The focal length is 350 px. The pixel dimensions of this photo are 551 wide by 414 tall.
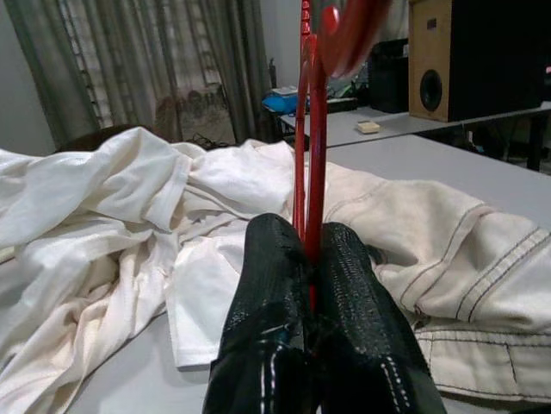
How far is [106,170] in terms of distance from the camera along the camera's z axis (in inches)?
14.51

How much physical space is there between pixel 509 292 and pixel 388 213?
0.399ft

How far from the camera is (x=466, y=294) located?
198 mm

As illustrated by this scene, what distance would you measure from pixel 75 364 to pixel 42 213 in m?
0.17

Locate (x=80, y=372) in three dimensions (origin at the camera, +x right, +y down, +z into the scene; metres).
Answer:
(-0.144, 0.126, 0.266)

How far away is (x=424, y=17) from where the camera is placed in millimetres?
936

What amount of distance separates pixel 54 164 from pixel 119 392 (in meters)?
0.24

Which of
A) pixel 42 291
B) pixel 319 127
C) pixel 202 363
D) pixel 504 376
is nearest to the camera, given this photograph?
pixel 319 127

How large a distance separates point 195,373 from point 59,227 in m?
0.22

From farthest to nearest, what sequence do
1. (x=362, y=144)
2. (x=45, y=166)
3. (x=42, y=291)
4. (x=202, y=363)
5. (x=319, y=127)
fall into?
(x=362, y=144), (x=45, y=166), (x=42, y=291), (x=202, y=363), (x=319, y=127)

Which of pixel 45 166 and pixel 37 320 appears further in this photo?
pixel 45 166

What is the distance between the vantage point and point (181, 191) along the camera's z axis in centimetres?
38.8

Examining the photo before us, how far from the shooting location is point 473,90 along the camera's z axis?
88.3cm

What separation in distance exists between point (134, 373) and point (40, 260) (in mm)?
140

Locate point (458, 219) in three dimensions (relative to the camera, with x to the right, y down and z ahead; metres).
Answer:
(0.128, 0.010, 0.238)

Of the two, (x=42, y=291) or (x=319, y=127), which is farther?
(x=42, y=291)

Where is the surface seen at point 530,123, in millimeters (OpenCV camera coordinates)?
(723, -226, 970)

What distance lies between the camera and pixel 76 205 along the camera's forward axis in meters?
0.36

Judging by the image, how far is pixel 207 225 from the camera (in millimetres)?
369

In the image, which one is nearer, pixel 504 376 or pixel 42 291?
pixel 504 376

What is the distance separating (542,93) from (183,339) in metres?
1.08

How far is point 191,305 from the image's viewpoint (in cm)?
28.2

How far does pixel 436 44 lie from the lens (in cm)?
90.3
